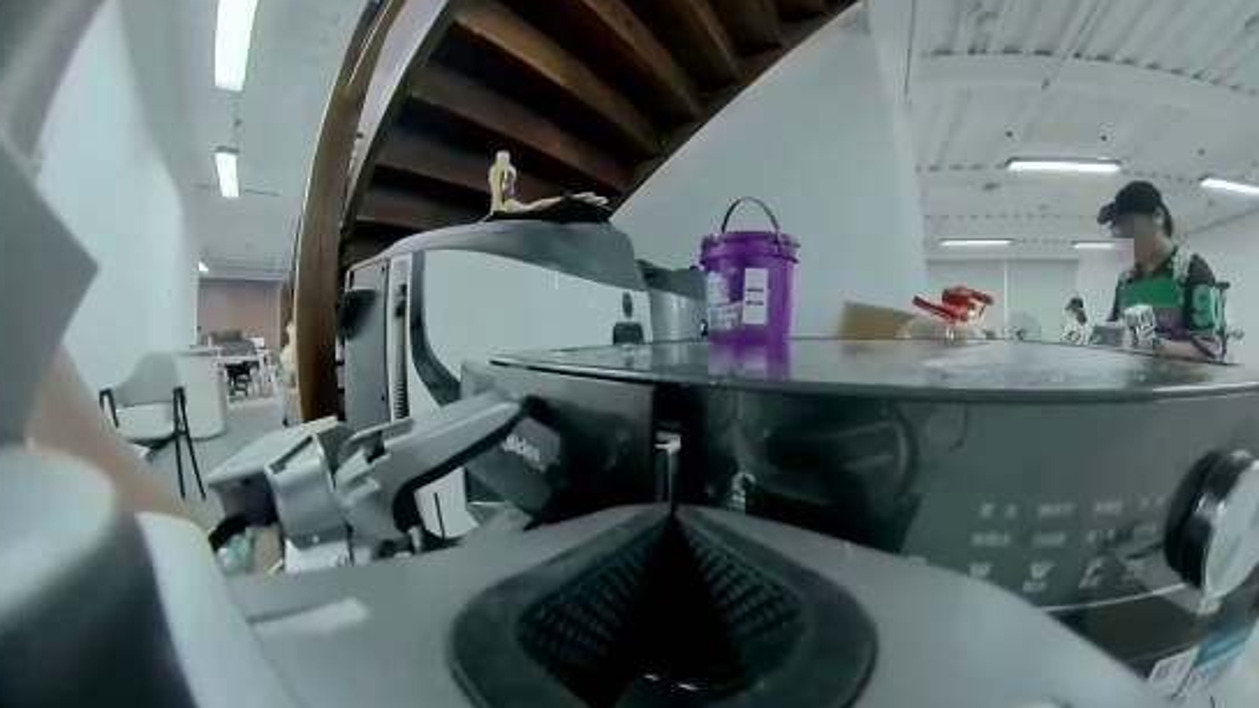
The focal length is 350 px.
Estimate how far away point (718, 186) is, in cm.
164.5
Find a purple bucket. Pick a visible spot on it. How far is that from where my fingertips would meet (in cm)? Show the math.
Where the fingertips would meet: pixel (657, 497), depth: about 10.7 cm
Purple bucket: pixel (751, 264), depth: about 51.5 cm
Ahead = object depth - fingertip depth = 51.5 - 10.7 = 40.8 cm
Right of the fingertips: about 11.5 cm
Down from the fingertips: about -15.6 cm
Distance = sqrt(ahead^2 + right^2 + down^2) = sqrt(40.8^2 + 11.5^2 + (-15.6)^2) = 45.2 cm
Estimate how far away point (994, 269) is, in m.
4.447
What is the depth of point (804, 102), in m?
1.441
